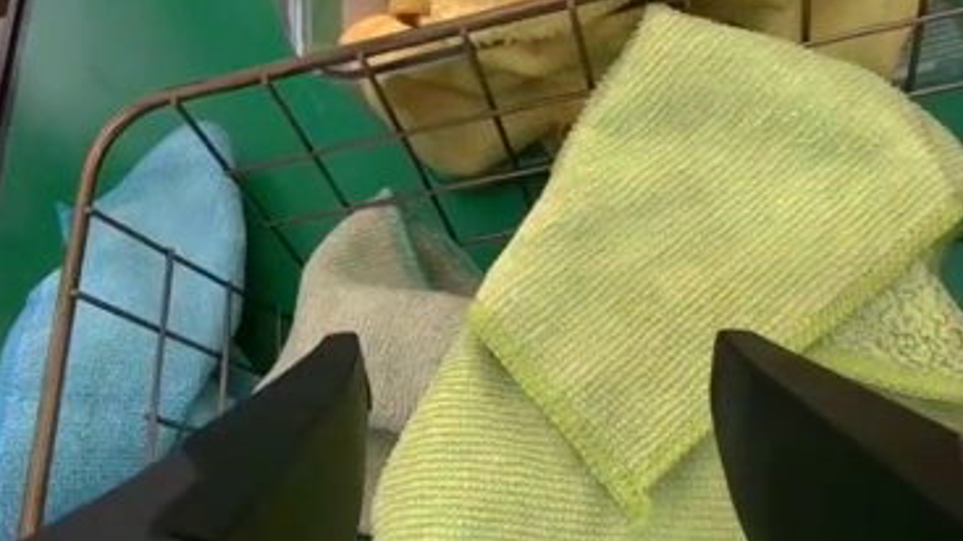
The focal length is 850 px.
gripper to the light-green towels at pixel [696, 242]: go left or go right? -> Right.
How far does the hand have to reach forward to get level with the light-green towels at pixel [696, 242]? -> 8.9 centimetres.
